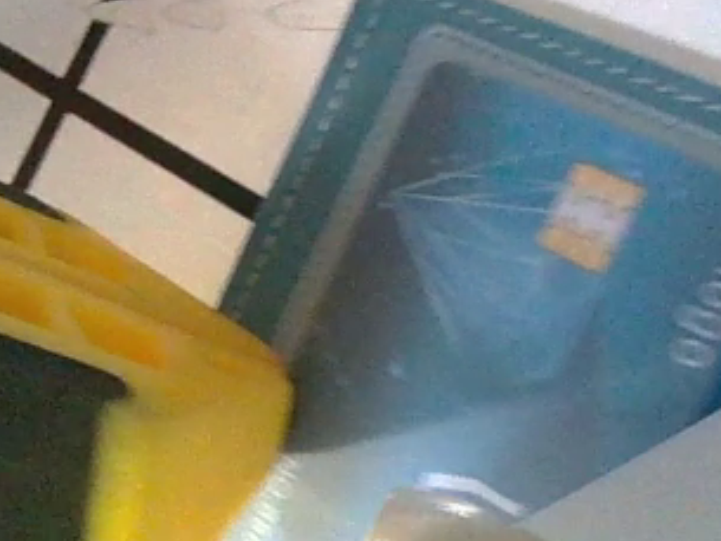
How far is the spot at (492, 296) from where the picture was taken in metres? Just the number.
0.112
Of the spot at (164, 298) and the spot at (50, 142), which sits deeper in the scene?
spot at (50, 142)
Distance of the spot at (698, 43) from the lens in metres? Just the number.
0.113
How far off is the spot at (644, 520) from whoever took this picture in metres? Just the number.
0.098
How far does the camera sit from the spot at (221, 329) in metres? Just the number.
0.118
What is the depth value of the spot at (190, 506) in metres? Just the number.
0.098
